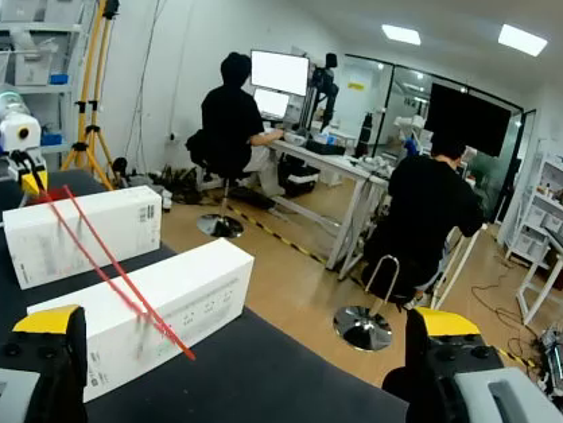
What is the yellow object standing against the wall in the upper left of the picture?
A yellow tripod.
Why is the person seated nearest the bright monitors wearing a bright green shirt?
The shirt is black, not green.
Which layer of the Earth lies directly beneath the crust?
The mantle.
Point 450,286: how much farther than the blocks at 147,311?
1.26 m
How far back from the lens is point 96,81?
1.71 m
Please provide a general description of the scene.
The photograph shows an indoor workspace with white walls, ceiling lights and a light brown floor, where two people in dark clothing are seated facing away from the camera. White boxes rest on a dark surface in the foreground, with parts of robotic grippers visible at the edges. Desks, monitors, shelving and assorted equipment occupy the background.
